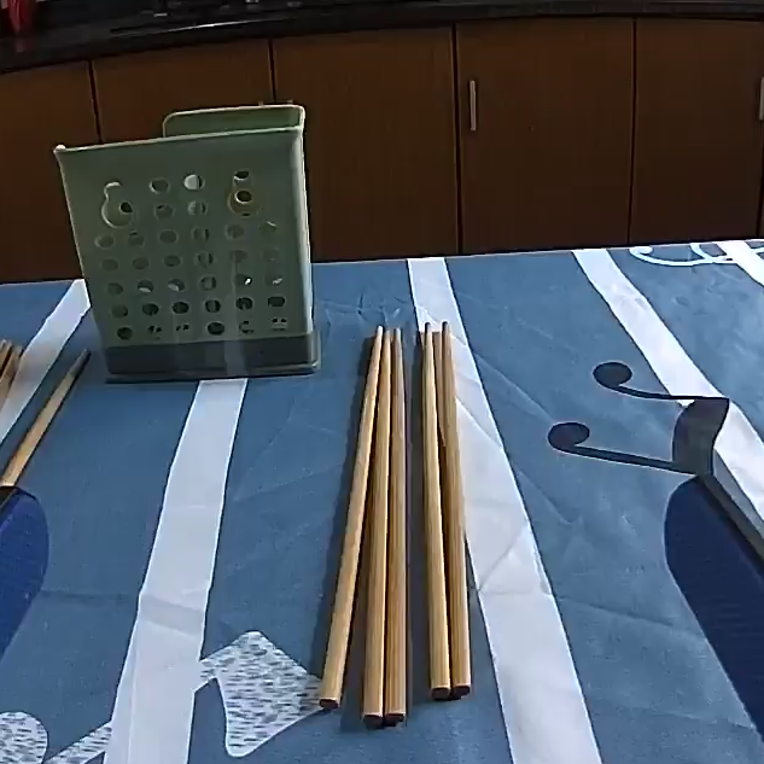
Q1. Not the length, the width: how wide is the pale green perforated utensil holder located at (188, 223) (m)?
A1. Somewhere near 0.129 m.

